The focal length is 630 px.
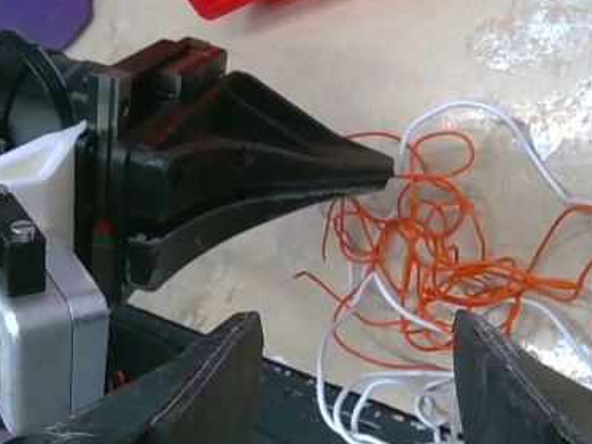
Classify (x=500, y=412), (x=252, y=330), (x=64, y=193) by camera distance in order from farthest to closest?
(x=64, y=193)
(x=252, y=330)
(x=500, y=412)

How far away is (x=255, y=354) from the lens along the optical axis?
0.462ft

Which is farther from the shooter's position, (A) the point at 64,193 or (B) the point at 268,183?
(B) the point at 268,183

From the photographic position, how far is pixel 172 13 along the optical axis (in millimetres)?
478

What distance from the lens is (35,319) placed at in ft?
0.50

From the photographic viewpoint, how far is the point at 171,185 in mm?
199

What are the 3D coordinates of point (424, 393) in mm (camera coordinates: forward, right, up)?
(302, 63, -85)

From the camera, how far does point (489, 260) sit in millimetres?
284

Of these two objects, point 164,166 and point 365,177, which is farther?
point 365,177

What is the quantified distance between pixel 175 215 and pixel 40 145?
0.155 ft

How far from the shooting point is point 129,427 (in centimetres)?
8.2

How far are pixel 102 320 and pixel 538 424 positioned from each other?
11.6 cm

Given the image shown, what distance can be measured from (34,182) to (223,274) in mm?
239

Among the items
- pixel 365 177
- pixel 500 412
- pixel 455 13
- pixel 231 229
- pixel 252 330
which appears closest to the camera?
pixel 500 412

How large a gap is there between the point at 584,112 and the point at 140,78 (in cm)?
18.0

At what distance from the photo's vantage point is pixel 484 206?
0.945 ft

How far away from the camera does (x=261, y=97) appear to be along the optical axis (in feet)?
0.89

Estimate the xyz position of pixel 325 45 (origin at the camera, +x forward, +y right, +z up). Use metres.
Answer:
(0.368, 0.018, 0.102)

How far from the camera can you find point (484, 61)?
0.967 ft

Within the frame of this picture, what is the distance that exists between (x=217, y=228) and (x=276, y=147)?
4.6 centimetres

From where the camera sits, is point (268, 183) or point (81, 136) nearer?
point (81, 136)

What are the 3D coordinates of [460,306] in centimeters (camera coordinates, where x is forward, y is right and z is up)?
(29.2, 7.9, -4.0)

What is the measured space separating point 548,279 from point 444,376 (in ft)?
0.23
